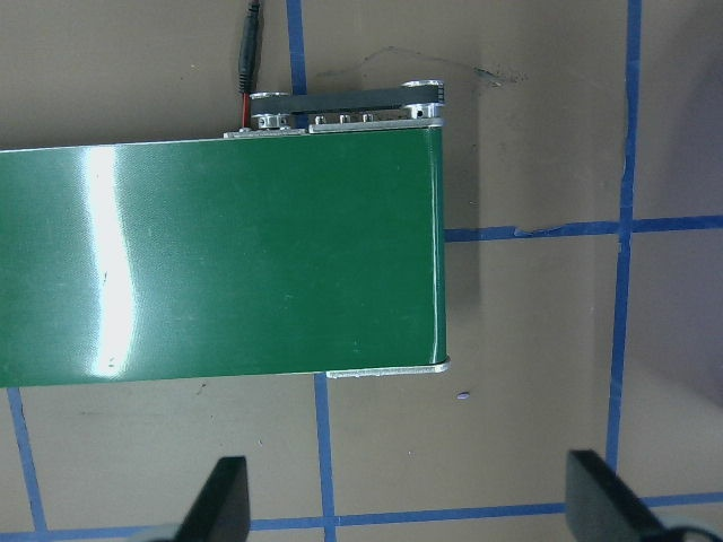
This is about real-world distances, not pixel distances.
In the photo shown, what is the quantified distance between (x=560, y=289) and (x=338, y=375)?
18.6cm

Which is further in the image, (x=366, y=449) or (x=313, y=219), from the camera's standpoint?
(x=366, y=449)

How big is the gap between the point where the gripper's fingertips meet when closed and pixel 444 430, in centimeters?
27.8

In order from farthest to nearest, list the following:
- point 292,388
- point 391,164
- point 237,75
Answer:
point 292,388
point 237,75
point 391,164

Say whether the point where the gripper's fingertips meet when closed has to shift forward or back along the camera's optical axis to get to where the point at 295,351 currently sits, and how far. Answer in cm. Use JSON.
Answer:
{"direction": "forward", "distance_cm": 17.5}

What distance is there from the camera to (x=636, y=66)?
0.368m

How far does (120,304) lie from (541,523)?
379 mm

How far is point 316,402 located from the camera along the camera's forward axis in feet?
1.365

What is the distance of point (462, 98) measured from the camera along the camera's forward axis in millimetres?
371

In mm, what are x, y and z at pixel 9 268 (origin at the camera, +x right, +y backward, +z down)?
(-224, -325, 0)

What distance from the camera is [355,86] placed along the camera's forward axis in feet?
1.205

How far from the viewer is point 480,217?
1.274ft

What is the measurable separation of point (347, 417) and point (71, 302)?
0.711 ft

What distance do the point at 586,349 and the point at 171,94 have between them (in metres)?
0.365

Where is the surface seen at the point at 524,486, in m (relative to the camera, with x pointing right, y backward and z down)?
(0.131, -0.436, 0.183)

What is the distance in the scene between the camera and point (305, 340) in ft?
1.096

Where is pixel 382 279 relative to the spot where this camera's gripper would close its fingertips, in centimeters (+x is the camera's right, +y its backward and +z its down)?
(-0.2, -17.0, -5.3)

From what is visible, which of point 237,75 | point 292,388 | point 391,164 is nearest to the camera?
point 391,164

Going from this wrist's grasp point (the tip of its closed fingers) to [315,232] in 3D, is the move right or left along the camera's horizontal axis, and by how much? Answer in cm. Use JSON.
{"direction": "left", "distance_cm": 4.3}

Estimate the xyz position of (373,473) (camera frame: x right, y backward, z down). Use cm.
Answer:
(0.4, -43.0, 17.0)

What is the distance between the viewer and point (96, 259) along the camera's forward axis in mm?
325

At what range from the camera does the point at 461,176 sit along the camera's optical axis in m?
0.382

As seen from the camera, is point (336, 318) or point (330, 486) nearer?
point (336, 318)

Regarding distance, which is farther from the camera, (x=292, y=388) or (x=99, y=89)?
(x=292, y=388)

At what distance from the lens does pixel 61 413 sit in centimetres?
41.4

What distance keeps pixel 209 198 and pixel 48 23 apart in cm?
17.8

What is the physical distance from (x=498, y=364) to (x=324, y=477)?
0.557 ft
